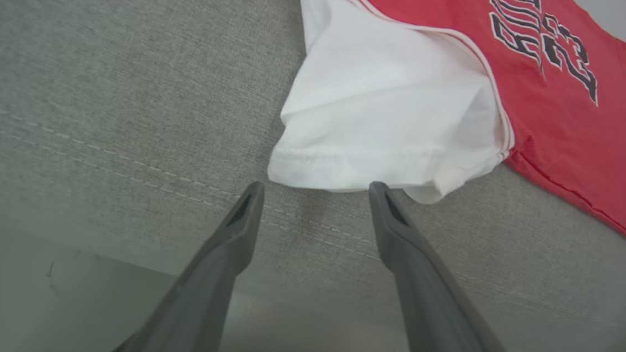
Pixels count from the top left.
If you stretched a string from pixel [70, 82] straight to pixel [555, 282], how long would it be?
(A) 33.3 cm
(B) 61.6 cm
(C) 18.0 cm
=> (A)
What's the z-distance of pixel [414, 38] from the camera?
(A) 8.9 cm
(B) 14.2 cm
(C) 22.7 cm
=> (B)
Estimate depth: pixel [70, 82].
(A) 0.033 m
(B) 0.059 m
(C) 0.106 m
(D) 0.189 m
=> (C)
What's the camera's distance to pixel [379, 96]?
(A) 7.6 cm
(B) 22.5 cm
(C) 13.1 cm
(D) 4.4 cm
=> (C)
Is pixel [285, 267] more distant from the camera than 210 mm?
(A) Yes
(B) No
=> (B)
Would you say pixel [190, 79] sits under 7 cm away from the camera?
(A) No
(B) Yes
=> (A)
